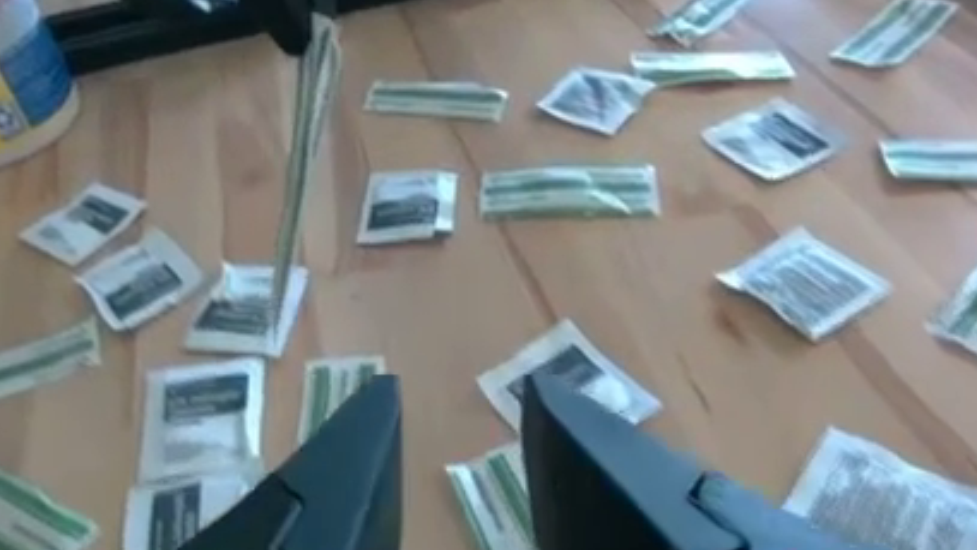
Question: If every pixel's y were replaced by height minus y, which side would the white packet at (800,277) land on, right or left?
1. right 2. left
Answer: 1. right

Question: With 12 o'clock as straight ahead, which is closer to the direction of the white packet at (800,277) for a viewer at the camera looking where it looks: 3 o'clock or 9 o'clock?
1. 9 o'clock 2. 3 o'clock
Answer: 2. 3 o'clock

